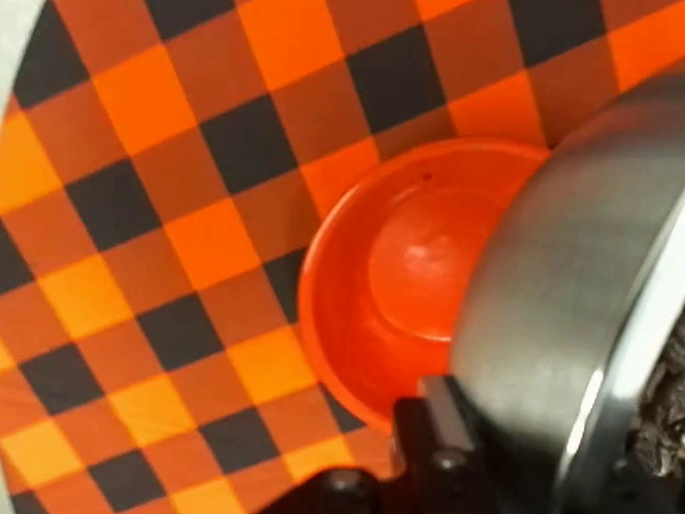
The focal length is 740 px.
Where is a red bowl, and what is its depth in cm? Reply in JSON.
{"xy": [409, 274], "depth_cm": 40.9}
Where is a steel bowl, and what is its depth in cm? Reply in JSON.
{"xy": [590, 222], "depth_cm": 12.1}
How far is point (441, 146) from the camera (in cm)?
32.9
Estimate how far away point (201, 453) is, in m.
0.47
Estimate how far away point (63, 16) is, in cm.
36.5
